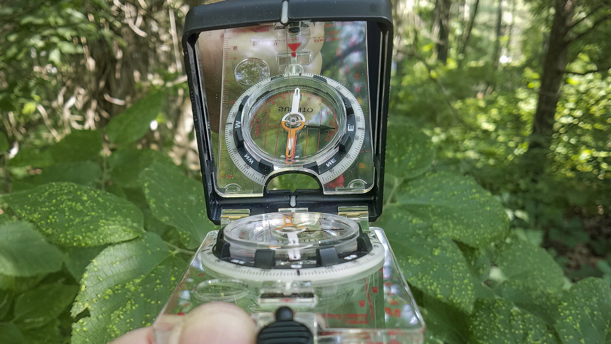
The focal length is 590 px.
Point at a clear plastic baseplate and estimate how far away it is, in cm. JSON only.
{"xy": [311, 299], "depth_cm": 14.7}
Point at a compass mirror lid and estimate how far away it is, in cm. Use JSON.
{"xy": [290, 101], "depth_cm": 19.4}
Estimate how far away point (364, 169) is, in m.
0.19
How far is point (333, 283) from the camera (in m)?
0.15
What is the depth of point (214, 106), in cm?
19.5
